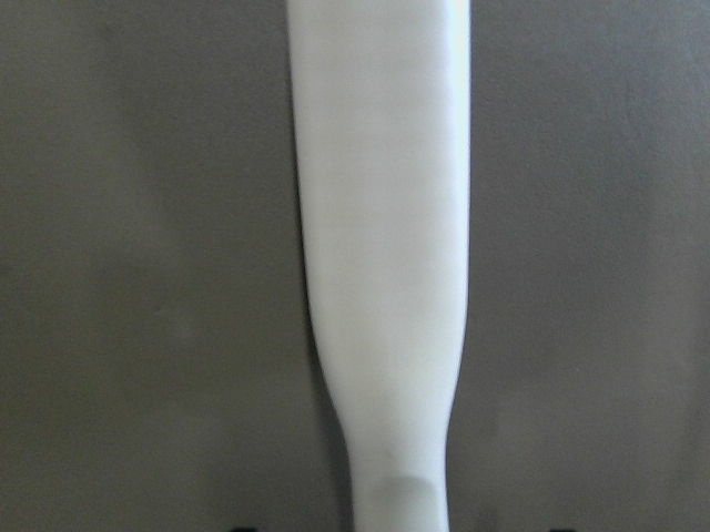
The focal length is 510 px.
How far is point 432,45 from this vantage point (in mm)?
153

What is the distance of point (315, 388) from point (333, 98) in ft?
0.334

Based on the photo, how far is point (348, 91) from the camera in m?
0.153

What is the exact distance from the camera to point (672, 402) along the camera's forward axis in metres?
0.196

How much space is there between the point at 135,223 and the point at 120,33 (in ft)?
0.198

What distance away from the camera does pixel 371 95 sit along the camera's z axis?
0.152 meters

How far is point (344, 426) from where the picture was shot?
172 millimetres

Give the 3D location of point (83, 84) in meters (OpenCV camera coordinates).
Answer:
(-0.087, -0.058, 0.164)

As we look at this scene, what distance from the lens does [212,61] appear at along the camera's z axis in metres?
0.165

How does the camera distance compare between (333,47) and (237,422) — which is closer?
(333,47)

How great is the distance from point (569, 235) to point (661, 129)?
4.7cm

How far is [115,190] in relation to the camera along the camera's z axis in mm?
171

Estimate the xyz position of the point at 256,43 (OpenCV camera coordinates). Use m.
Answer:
(-0.032, -0.071, 0.164)

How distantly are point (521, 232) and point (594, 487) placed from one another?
107 millimetres

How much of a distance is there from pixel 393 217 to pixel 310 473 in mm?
105

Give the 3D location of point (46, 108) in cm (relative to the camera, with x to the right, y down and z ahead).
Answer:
(-10.0, -5.1, 16.5)

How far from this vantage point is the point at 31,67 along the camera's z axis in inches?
6.40

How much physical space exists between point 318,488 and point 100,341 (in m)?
0.097

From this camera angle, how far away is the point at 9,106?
6.47 inches

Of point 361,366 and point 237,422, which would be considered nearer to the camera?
point 361,366
